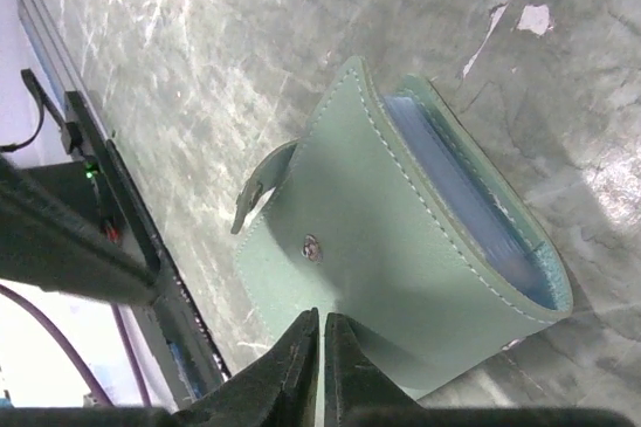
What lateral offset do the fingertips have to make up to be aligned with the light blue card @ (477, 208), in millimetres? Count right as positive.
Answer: +37
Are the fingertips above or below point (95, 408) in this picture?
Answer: above
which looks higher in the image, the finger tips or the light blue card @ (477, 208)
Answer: the light blue card @ (477, 208)
